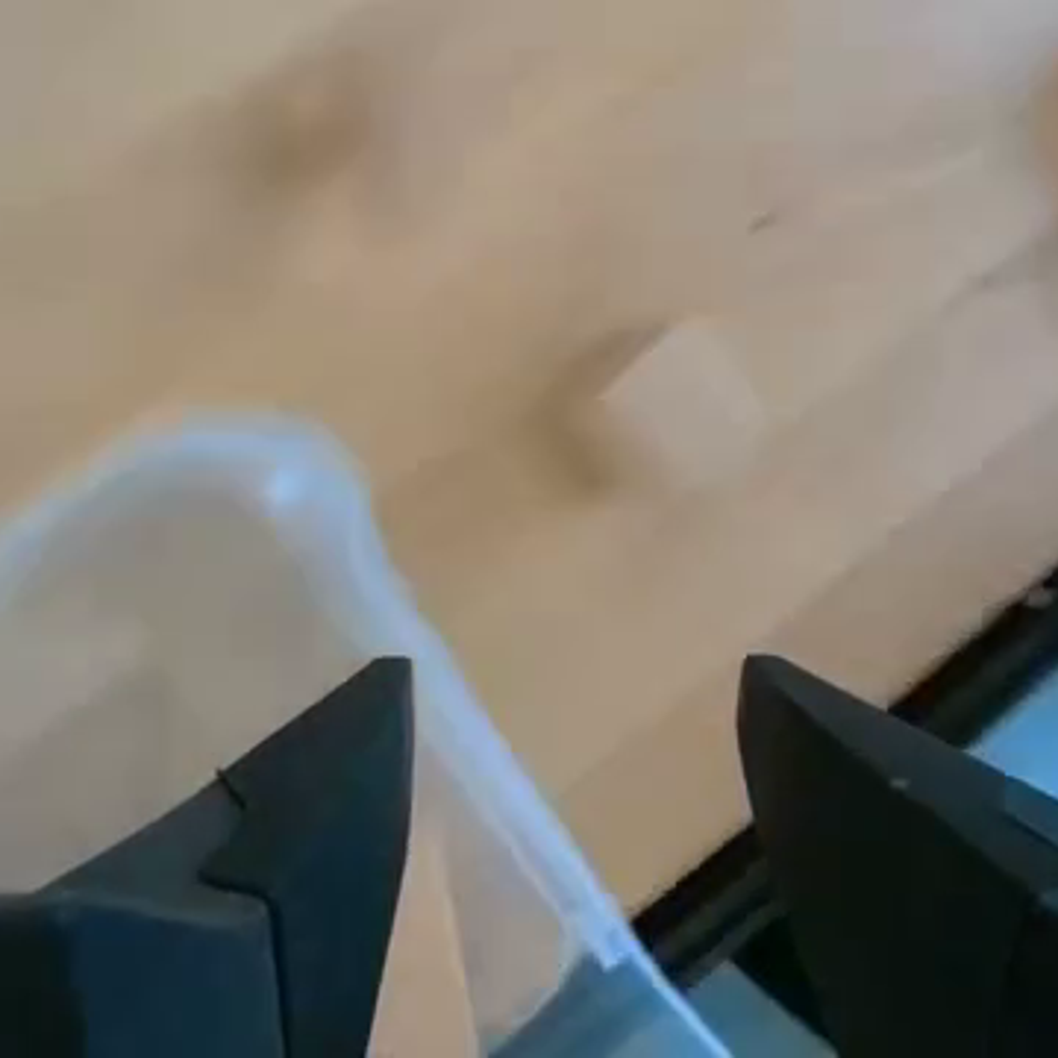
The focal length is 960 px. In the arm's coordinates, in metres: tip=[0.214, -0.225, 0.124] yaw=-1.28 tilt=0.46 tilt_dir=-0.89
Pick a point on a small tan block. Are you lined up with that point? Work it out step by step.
Small tan block: pixel (668, 398)
Going straight down, the gripper lands at: (286, 532)
Offset right in the picture ≈ 0.103 m
Offset up in the picture ≈ 0.031 m
Picture right, in the arm's axes = (cos(yaw), sin(yaw)) = (cos(-1.28), sin(-1.28)) = (0.287, -0.958)
Picture up, in the arm's axes = (-sin(yaw), cos(yaw)) = (0.958, 0.287)
Move = offset right · picture right + offset up · picture up = 0.103 · (0.287, -0.958) + 0.031 · (0.958, 0.287) = (0.059, -0.090) m
Goal = tip + move = (0.214, -0.225) + (0.059, -0.090) = (0.273, -0.315) m
Length of the move = √(0.059² + (-0.090)²) = 0.108 m
Lined up (within 0.02 m)? 0.108 ≥ 0.02, so no
